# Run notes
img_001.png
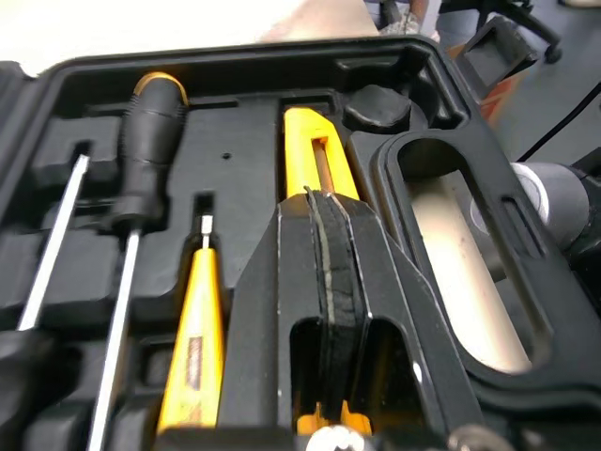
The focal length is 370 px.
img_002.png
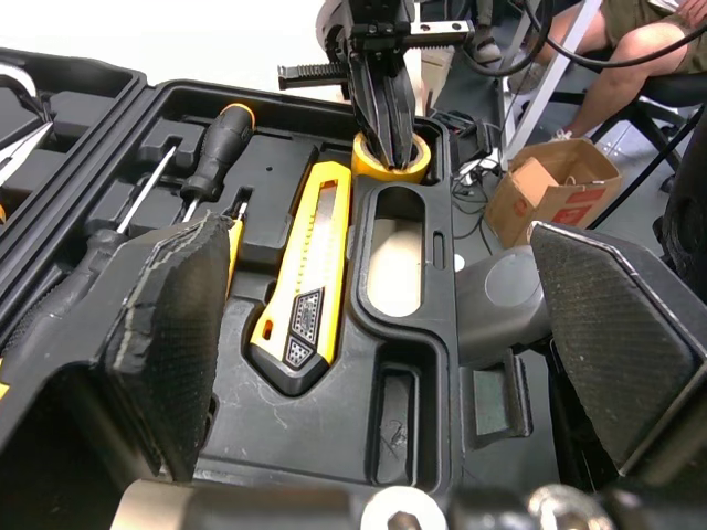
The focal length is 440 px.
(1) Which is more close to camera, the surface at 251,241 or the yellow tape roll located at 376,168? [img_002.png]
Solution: surface at 251,241
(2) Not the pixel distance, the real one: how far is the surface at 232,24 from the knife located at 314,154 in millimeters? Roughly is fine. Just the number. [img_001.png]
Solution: 225
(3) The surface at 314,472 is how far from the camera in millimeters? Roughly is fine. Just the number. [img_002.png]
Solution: 153
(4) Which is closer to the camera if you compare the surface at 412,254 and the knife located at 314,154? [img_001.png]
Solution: surface at 412,254
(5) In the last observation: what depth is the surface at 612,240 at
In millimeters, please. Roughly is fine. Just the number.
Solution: 78
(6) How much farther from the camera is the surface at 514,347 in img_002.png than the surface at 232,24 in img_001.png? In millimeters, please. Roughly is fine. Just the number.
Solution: 83
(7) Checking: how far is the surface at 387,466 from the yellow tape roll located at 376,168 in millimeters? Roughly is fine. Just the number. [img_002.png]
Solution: 154
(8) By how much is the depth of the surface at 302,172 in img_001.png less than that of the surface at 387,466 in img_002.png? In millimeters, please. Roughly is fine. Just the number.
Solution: 43
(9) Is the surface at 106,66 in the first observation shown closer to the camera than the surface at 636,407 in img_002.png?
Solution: no
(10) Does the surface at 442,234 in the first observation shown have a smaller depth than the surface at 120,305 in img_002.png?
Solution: no
